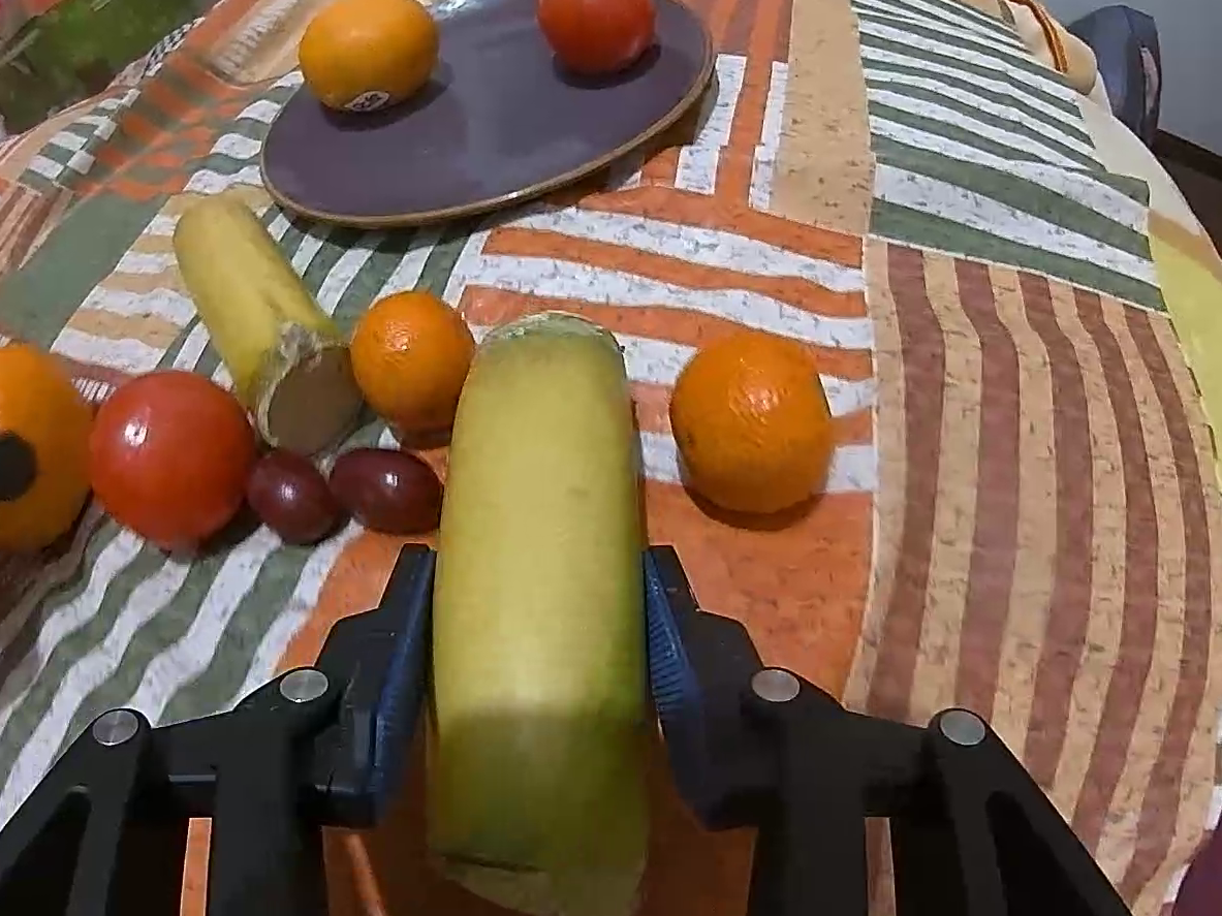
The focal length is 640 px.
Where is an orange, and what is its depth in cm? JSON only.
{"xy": [748, 405], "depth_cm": 11.5}
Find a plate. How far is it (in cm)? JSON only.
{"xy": [501, 125], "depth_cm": 23.2}
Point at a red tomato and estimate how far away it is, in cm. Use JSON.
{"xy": [593, 13], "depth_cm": 21.0}
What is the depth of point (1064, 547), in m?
0.111
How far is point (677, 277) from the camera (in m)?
0.175
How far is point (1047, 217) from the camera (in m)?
0.162
